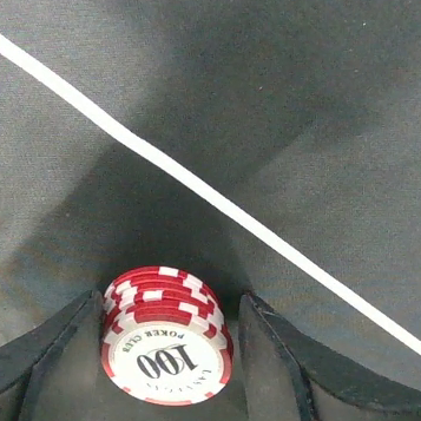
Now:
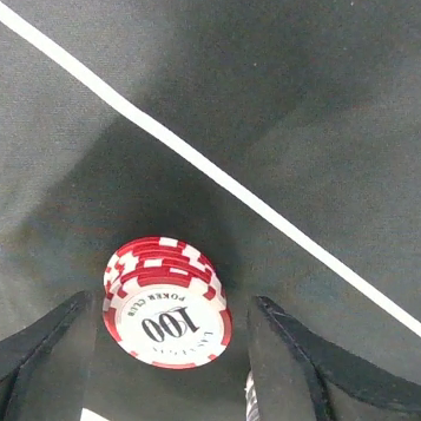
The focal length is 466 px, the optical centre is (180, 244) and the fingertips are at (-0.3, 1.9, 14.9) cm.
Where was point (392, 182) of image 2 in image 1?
[405, 208]
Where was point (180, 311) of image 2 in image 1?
[178, 348]
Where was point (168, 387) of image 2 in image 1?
[168, 419]
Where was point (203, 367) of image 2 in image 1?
[200, 404]
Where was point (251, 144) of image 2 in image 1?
[256, 171]
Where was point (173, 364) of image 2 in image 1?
[168, 401]
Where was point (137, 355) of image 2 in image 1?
[130, 391]
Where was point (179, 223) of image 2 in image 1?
[179, 252]
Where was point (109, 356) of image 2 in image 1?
[106, 388]
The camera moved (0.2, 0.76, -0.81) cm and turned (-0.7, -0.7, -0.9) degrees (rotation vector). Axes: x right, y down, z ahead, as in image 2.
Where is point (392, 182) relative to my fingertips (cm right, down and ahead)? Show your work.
Match in image 1: (405, 208)
Lens distortion: small
Corrected for the turn = (405, 208) rotated by (0.7, 0.7, 0.9) degrees = (413, 206)
Shift in y = 206 − 182 = 24 px
Pixels from centre = 206 − 244 = -38 px
Depth = (focal length × move down − pixels from centre × move ahead) / shift = (466 × 0.76 − (-38) × (-0.81)) / 24 = (354.16 − 30.78) / 24 = 323.38 / 24 = 13.5 cm
Right of the camera = (x − centre x) × depth / focal length = (392 − 180) × 13.5 / 466 = 6.1 cm
Down from the camera = (y − centre y) × depth / focal length = (182 − 244) × 13.5 / 466 = -1.8 cm
Offset = (right, down, depth) − fingertips = (6.1, -1.8, 13.5) − (-0.3, 1.9, 14.9) = (6.4, -3.7, -1.4) cm
Between the fingers? no
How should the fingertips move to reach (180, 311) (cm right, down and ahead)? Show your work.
Match in image 1: (178, 348)
Lens distortion: small
Corrected for the turn = (178, 348) rotated by (0.7, 0.7, 0.9) degrees = (182, 342)
Shift in y = 342 − 311 = 31 px
Pixels from centre = 342 − 244 = 98 px
Depth = (focal length × move down − pixels from centre × move ahead) / shift = (466 × 0.76 − 98 × (-0.81)) / 31 = (354.16 − (-79.38)) / 31 = 433.54 / 31 = 14.0 cm
Right of the camera = (x − centre x) × depth / focal length = (180 − 180) × 14.0 / 466 = 0.0 cm
Down from the camera = (y − centre y) × depth / focal length = (311 − 244) × 14.0 / 466 = 2.0 cm
Offset = (right, down, depth) − fingertips = (0.0, 2.0, 14.0) − (-0.3, 1.9, 14.9) = (0.3, 0.1, -0.9) cm
Between the fingers? yes
